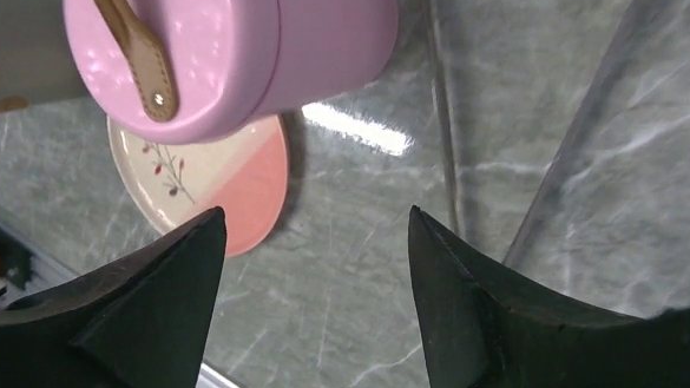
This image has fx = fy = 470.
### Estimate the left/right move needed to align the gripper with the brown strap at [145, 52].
Left 7.1 cm

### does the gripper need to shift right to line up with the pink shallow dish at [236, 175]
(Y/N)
N

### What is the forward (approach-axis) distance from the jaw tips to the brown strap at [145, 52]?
7.3 cm

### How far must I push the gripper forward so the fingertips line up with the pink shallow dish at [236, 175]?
16.3 cm

